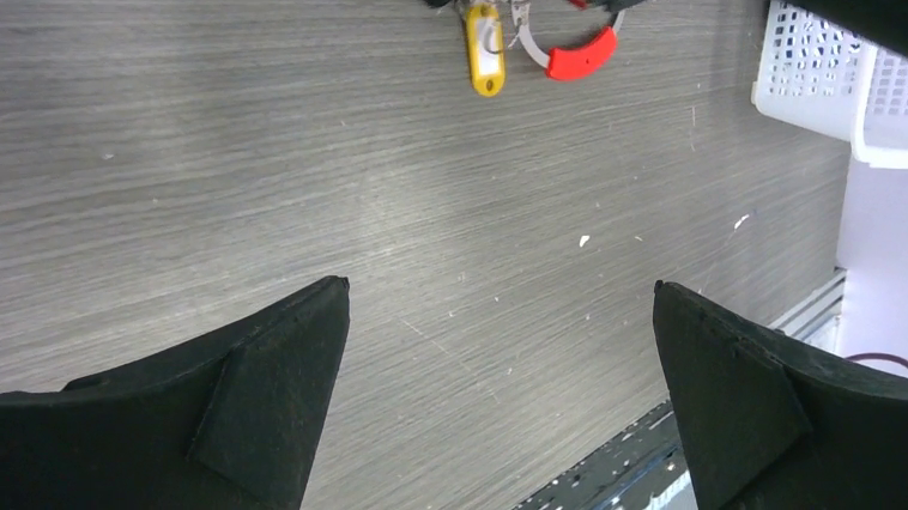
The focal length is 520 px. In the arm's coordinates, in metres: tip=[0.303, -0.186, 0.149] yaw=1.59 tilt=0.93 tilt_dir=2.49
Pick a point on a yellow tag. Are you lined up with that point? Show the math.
Yellow tag: at (484, 40)
Where the gripper would land if lowered vertically: (326, 221)
Offset right in the image ≈ 0.088 m
Offset up in the image ≈ 0.090 m
Image right, in the arm's axes = (cos(yaw), sin(yaw)) = (cos(1.59), sin(1.59)) = (-0.019, 1.000)
Image up, in the arm's axes = (-sin(yaw), cos(yaw)) = (-1.000, -0.019)
Move = offset right × image right + offset up × image up = 0.088 × (-0.019, 1.000) + 0.090 × (-1.000, -0.019) = (-0.092, 0.086) m
Goal = tip + move = (0.303, -0.186) + (-0.092, 0.086) = (0.211, -0.100) m
Distance to move = √((-0.092)² + 0.086²) = 0.126 m
Lined up (within 0.02 m)? 0.126 ≥ 0.02, so no
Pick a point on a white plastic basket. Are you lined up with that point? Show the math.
White plastic basket: at (841, 87)
Where the gripper would land if lowered vertically: (326, 221)
Offset right in the image ≈ 0.368 m
Offset up in the image ≈ 0.074 m
Image right, in the arm's axes = (cos(yaw), sin(yaw)) = (cos(1.59), sin(1.59)) = (-0.019, 1.000)
Image up, in the arm's axes = (-sin(yaw), cos(yaw)) = (-1.000, -0.019)
Move = offset right × image right + offset up × image up = 0.368 × (-0.019, 1.000) + 0.074 × (-1.000, -0.019) = (-0.081, 0.367) m
Goal = tip + move = (0.303, -0.186) + (-0.081, 0.367) = (0.222, 0.181) m
Distance to move = √((-0.081)² + 0.367²) = 0.376 m
Lined up (within 0.02 m)? 0.376 ≥ 0.02, so no
